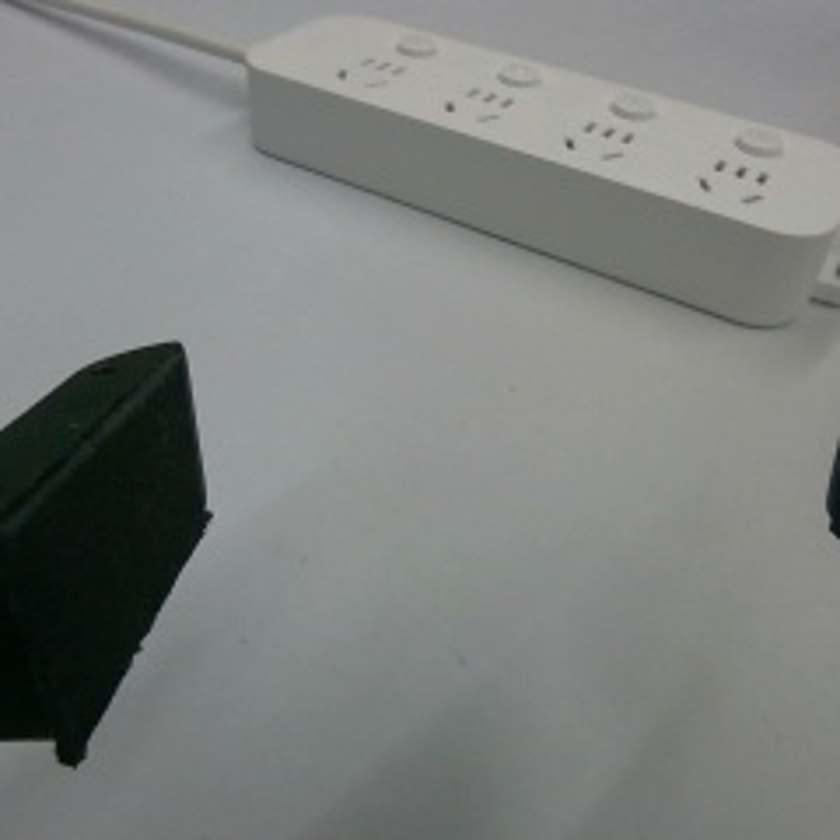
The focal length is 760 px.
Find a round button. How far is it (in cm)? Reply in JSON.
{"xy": [757, 141], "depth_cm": 23.5}
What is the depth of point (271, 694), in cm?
13.4
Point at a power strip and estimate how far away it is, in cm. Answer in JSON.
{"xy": [680, 197], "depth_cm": 20.9}
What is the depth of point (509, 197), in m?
0.234
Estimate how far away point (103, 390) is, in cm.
8.3
